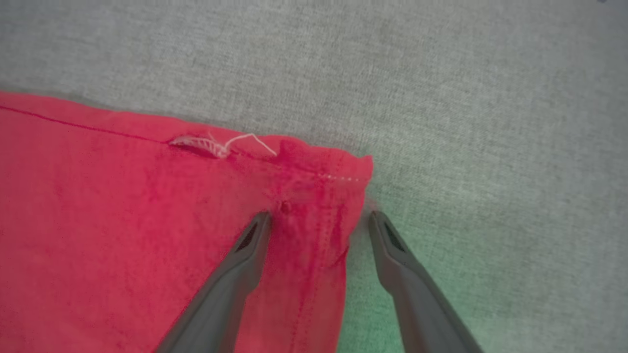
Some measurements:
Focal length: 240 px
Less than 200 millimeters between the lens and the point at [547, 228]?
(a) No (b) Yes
(b) Yes
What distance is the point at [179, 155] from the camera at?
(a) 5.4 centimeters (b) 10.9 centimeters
(b) 10.9 centimeters
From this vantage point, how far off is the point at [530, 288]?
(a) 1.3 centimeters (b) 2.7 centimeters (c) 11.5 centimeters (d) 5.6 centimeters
(c) 11.5 centimeters
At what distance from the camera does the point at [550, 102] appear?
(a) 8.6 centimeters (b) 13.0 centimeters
(b) 13.0 centimeters
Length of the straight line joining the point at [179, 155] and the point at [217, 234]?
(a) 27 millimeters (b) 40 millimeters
(b) 40 millimeters
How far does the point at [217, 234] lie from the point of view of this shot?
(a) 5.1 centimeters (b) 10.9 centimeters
(b) 10.9 centimeters
